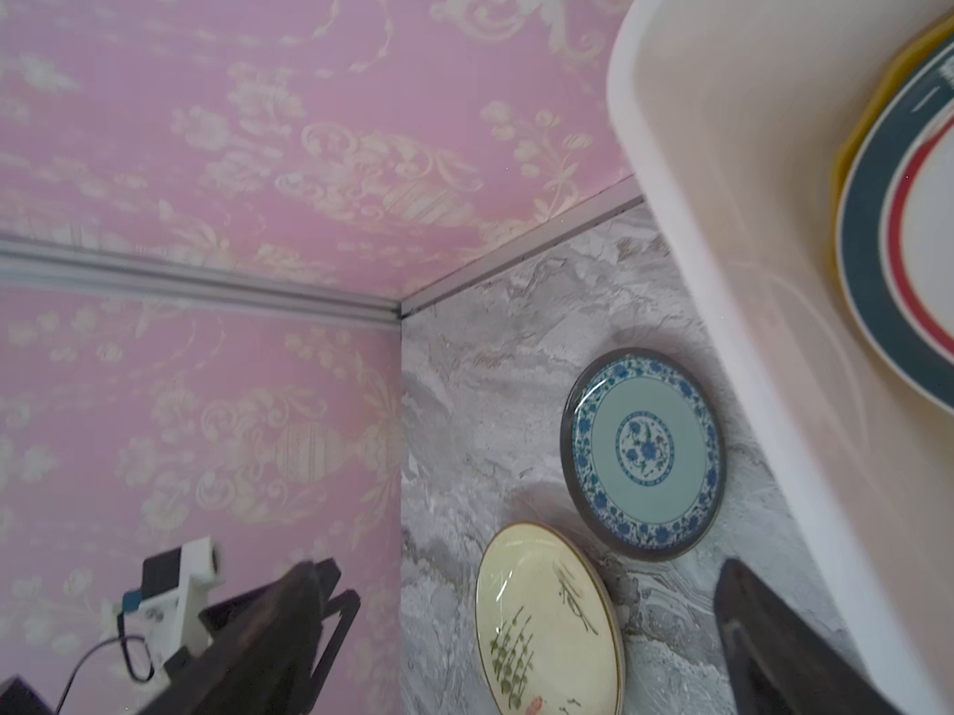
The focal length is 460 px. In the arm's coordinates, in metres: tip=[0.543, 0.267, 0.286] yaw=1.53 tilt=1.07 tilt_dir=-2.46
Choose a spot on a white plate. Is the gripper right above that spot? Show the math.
White plate: pixel (543, 614)
Going straight down, the gripper lands at: (870, 497)
Offset right in the picture ~ -0.271 m
Offset up in the picture ~ -0.115 m
Picture right, in the arm's axes = (cos(yaw), sin(yaw)) = (cos(1.53), sin(1.53)) = (0.041, 0.999)
Picture up, in the arm's axes = (-sin(yaw), cos(yaw)) = (-0.999, 0.041)
Move = offset right * picture right + offset up * picture up = -0.271 * (0.041, 0.999) + (-0.115) * (-0.999, 0.041) = (0.104, -0.275) m
Goal = tip + move = (0.543, 0.267) + (0.104, -0.275) = (0.647, -0.008) m
Distance to move = sqrt(0.104**2 + (-0.275)**2) = 0.294 m
Lined up (within 0.02 m)? 0.294 >= 0.02, so no
